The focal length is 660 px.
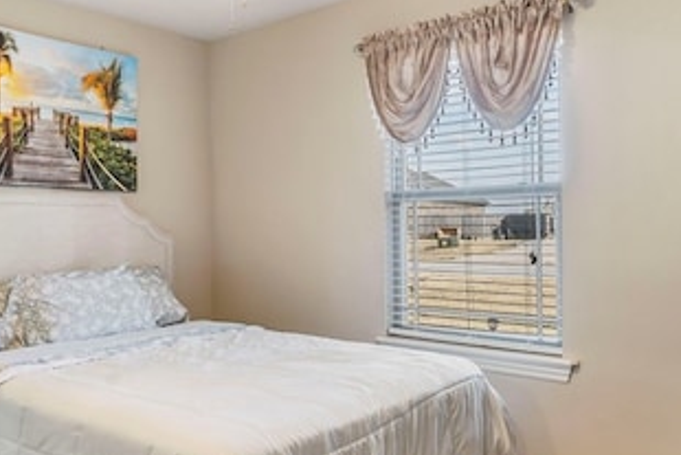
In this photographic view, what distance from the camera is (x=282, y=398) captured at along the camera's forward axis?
6.89 feet

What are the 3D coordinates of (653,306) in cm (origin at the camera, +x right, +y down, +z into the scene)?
(126, 32, 292)

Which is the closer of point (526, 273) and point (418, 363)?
point (418, 363)

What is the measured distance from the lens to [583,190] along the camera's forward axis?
3.07 metres

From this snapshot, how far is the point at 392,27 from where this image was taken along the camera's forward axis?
3.59 metres

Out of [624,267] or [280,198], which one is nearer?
[624,267]

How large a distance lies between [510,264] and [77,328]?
2.10m

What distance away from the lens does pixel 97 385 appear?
7.14 feet

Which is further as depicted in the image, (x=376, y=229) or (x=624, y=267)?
(x=376, y=229)

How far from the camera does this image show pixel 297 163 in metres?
3.99

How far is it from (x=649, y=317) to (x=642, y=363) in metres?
0.20

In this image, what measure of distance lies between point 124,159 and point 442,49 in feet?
6.37

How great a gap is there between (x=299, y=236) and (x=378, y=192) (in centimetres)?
61

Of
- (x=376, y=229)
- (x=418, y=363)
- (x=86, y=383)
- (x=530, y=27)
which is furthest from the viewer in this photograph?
(x=376, y=229)

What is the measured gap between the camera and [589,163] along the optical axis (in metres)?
3.06

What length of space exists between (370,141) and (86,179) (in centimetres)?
164

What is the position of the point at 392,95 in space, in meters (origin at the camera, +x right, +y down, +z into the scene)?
(0.25, -0.69, 3.51)

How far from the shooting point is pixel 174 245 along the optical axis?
421 cm

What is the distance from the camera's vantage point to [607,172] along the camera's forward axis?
3016 millimetres

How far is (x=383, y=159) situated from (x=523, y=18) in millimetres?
981

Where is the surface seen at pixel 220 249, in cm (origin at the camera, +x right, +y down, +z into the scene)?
(-83, 15, 442)

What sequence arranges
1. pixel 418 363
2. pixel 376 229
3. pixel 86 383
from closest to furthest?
1. pixel 86 383
2. pixel 418 363
3. pixel 376 229

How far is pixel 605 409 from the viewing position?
3036 millimetres
